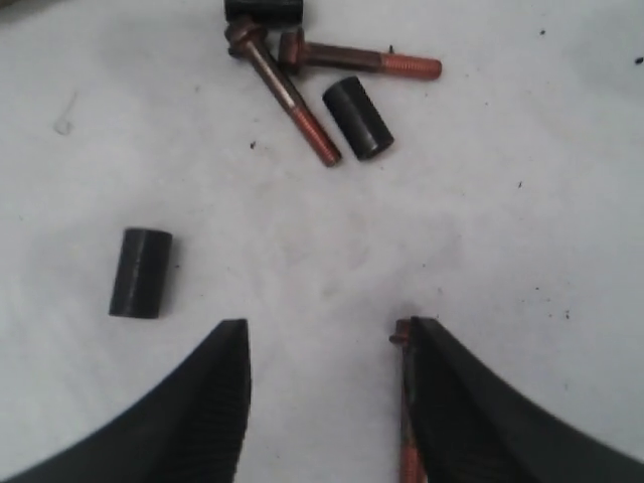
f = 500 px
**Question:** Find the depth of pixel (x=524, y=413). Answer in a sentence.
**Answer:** The estimated depth of pixel (x=524, y=413) from the camera is 0.077 metres.

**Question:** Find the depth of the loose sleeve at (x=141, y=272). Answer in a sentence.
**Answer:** The estimated depth of the loose sleeve at (x=141, y=272) from the camera is 0.188 metres.

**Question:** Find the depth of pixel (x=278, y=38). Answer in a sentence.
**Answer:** The estimated depth of pixel (x=278, y=38) from the camera is 0.226 metres.

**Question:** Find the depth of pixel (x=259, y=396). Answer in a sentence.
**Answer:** The estimated depth of pixel (x=259, y=396) from the camera is 0.196 metres.

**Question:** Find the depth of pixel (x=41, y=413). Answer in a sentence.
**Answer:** The estimated depth of pixel (x=41, y=413) from the camera is 0.186 metres.

